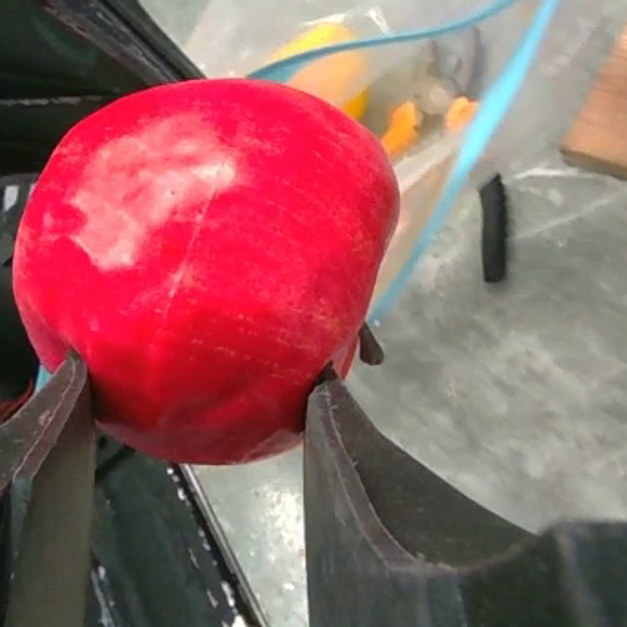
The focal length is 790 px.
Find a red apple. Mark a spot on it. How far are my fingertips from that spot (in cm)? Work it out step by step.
Where the fingertips would meet: at (205, 383), depth ≈ 14.9 cm
Red apple: at (213, 206), depth ≈ 12.8 cm
Forward = object depth - fingertip depth = 12.8 - 14.9 = -2.1 cm
Right of the fingertips ≈ 0.2 cm
Down from the fingertips ≈ -3.1 cm
Straight-line distance = √(forward² + right² + down²) = √((-2.1)² + 0.2² + (-3.1)²) = 3.7 cm
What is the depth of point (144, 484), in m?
0.41
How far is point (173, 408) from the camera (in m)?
0.13
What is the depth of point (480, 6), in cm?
41.3
